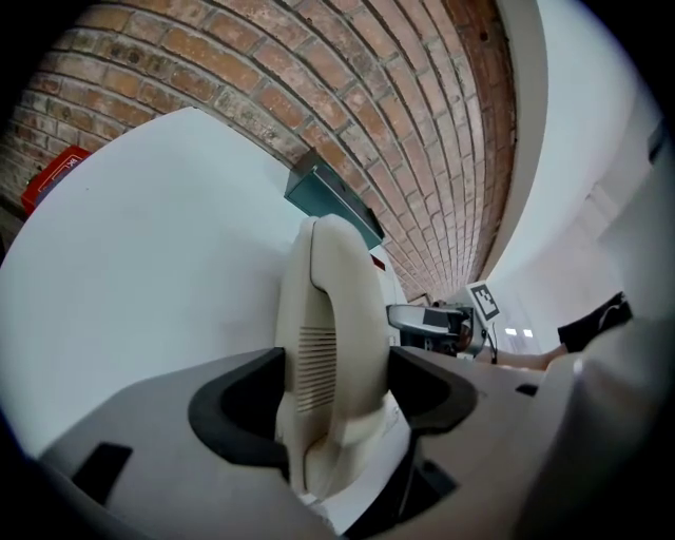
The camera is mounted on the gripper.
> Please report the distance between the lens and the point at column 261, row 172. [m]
0.239 metres
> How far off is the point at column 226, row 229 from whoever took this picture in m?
0.149 metres
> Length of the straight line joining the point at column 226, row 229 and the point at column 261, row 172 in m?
0.158 metres
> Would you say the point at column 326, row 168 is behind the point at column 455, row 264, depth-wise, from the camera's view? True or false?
False
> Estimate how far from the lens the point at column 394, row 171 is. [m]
0.400 metres
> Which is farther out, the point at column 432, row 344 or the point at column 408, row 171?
The point at column 408, row 171
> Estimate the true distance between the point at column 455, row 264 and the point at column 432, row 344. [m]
1.264 metres
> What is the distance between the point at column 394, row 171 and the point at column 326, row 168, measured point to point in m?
0.212 metres
